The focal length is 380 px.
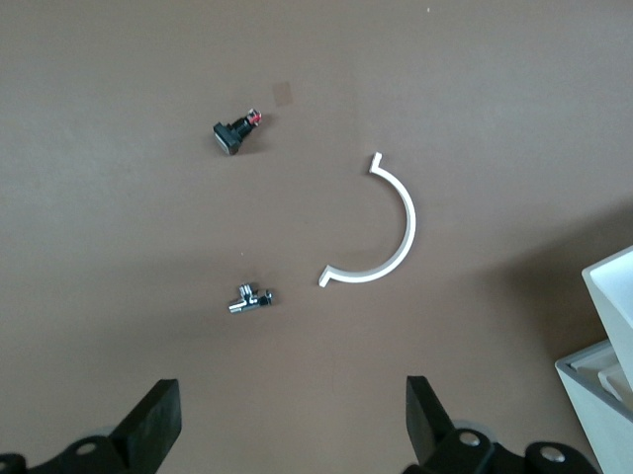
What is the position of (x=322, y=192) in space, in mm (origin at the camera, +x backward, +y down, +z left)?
(-526, -68, -5)

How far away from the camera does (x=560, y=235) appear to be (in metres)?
0.532

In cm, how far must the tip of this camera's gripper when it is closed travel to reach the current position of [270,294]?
38.0

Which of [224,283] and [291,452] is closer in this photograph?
[224,283]

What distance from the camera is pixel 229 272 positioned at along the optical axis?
1.783ft

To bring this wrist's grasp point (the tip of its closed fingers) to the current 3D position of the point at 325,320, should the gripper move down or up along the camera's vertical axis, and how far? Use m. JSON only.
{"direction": "down", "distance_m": 0.052}

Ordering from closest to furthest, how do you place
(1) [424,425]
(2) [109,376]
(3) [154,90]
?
(1) [424,425]
(3) [154,90]
(2) [109,376]

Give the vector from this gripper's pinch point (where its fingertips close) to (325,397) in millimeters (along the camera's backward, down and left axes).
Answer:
(-408, 172, -20)

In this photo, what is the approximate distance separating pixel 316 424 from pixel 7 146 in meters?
0.589

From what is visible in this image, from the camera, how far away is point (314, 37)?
49.6 cm

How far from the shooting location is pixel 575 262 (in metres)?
0.538

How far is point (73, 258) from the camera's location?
1.781ft

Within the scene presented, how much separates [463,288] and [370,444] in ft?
0.913

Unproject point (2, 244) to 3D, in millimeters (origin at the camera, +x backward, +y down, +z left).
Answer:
(-541, 4, 451)

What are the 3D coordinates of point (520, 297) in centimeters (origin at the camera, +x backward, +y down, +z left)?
(-54.6, 8.1, -28.8)

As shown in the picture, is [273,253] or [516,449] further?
[516,449]

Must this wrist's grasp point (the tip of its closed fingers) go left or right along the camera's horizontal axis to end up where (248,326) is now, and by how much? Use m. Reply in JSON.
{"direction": "left", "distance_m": 0.092}

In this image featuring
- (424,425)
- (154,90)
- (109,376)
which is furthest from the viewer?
(109,376)

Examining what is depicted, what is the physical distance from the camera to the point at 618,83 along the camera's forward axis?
1.643 feet

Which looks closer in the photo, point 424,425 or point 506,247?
point 424,425

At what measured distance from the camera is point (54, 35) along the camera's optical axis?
49.8cm

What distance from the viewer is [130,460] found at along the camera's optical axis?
113 millimetres

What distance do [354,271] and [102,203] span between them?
0.365 m

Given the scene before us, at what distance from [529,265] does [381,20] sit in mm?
390

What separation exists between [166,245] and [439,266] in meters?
0.386

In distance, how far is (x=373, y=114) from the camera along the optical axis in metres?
0.509

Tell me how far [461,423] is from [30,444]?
65.8 centimetres
